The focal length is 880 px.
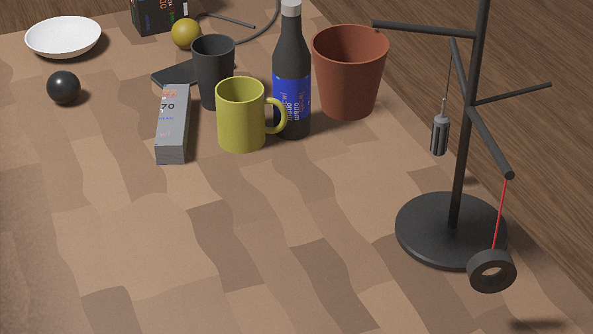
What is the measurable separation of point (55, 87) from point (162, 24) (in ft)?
0.96

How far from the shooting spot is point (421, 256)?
1182 millimetres

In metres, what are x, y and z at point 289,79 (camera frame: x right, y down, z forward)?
(-0.010, -0.132, 1.337)

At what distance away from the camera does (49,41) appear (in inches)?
64.76

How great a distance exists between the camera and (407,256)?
3.936 feet

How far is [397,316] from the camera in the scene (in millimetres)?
1115

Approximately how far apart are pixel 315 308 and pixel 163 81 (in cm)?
58.0

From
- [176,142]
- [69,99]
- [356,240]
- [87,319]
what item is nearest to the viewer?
[87,319]

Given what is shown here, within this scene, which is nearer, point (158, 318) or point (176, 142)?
point (158, 318)

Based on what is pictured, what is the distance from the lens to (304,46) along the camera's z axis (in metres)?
1.32

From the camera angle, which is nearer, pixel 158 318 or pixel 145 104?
pixel 158 318

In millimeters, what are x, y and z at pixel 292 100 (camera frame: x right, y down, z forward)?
(-6, -103, 1360)

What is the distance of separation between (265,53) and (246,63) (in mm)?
49

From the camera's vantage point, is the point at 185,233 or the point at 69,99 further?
the point at 69,99

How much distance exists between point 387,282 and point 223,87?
42.1 centimetres

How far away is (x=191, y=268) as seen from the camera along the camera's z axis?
46.59 inches

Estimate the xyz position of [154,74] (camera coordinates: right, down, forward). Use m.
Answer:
(-0.251, -0.163, 1.548)

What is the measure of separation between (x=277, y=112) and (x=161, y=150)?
19.1 centimetres

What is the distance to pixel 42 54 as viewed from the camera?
1.57m

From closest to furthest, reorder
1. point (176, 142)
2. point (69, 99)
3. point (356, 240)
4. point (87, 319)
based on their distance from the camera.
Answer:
point (87, 319), point (356, 240), point (176, 142), point (69, 99)

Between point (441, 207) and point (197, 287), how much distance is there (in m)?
0.37

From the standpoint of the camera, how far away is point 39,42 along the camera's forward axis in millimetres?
1632

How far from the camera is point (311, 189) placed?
4.304ft
